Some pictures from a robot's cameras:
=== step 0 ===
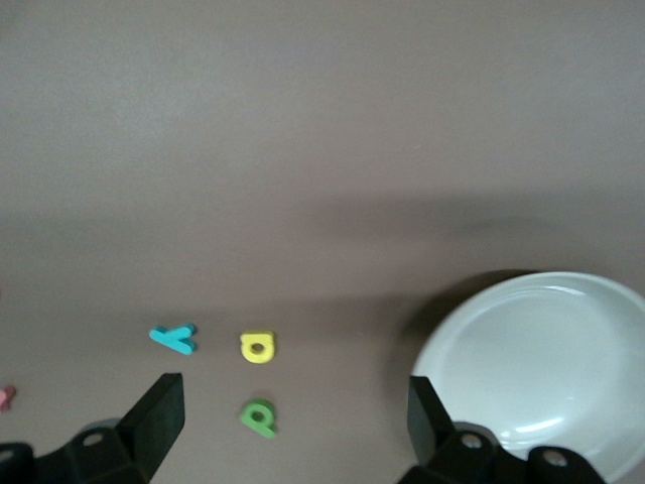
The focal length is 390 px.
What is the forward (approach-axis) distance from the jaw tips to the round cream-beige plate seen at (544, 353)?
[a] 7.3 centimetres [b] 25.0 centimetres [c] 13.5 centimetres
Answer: c
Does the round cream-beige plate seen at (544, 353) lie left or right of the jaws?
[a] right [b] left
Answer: a
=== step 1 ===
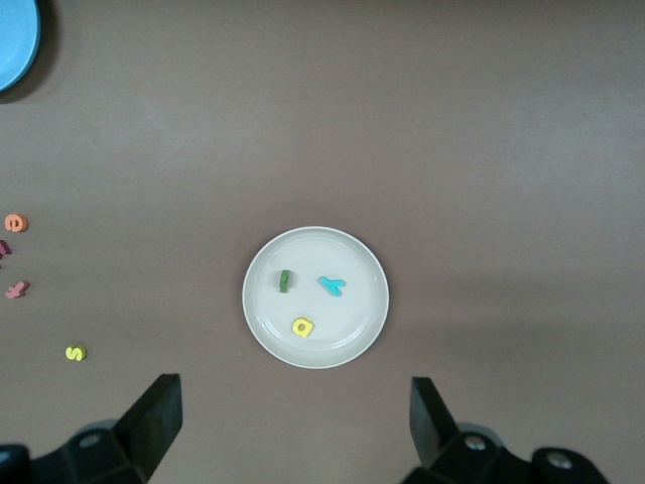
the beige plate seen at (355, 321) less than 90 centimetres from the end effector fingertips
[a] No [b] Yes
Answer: b
